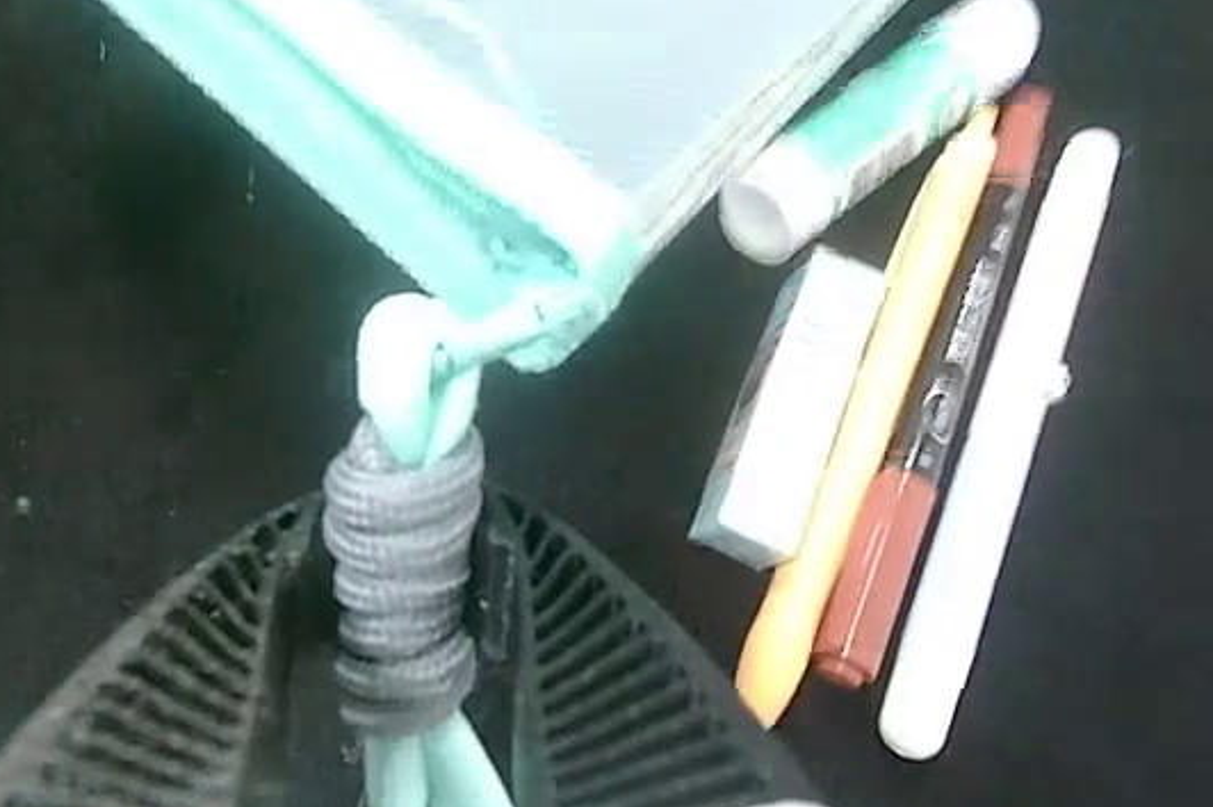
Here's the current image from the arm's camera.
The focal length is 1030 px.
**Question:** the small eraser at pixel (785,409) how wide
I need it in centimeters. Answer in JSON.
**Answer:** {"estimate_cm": 1.9}

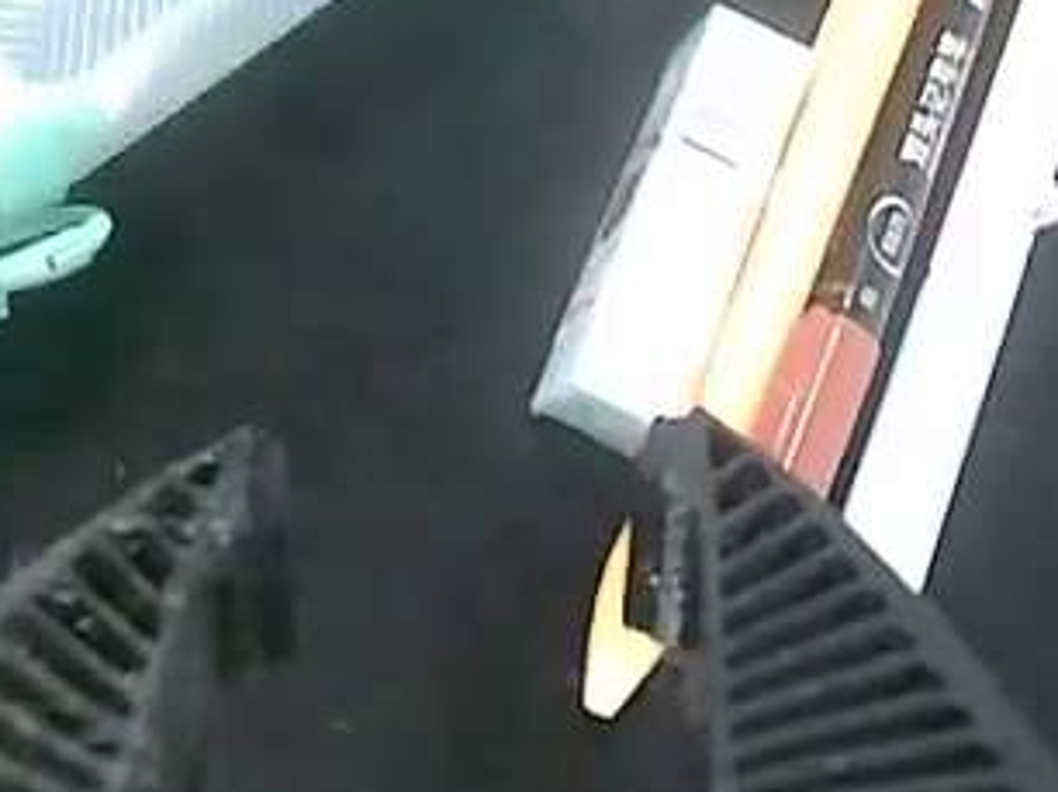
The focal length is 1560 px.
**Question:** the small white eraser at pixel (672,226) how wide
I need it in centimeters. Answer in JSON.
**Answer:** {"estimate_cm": 1.8}

